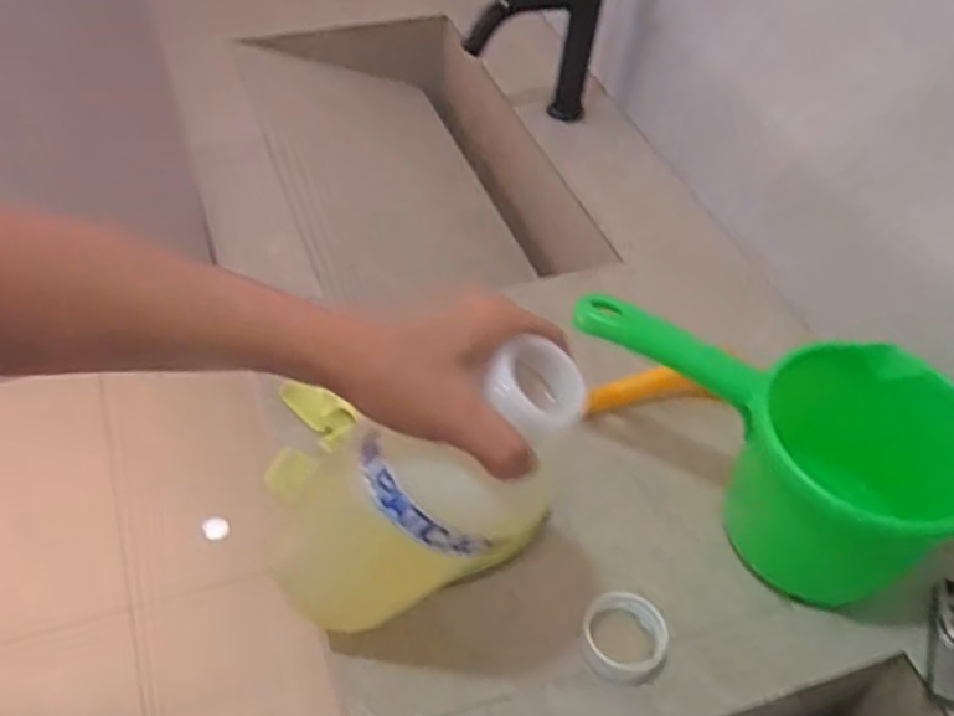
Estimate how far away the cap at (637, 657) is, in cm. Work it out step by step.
Opposite edges: (626, 591), (626, 682)
Physical span ≈ 5.5 cm
Span in the image = 682 - 591 = 91 px
Focal length ≈ 850 px
Distance = focal length × physical span / span in the image = 850 × 5.5 / 91 = 51.4 cm
